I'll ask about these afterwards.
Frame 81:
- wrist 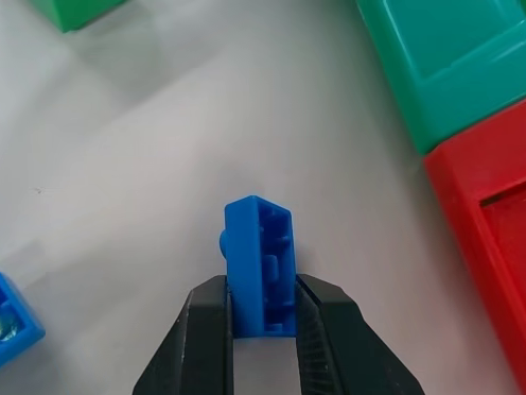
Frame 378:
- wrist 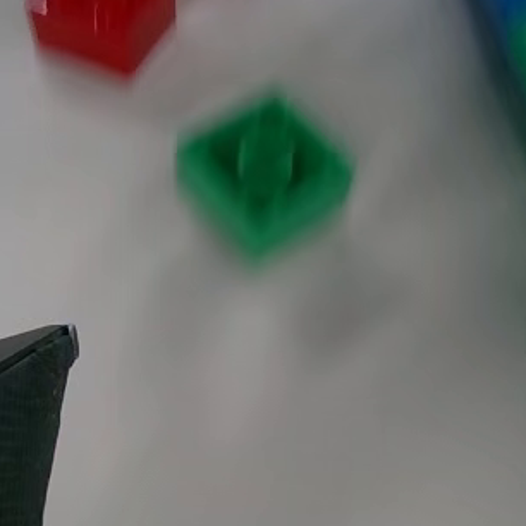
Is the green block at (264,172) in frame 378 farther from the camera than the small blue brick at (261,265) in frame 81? Yes.
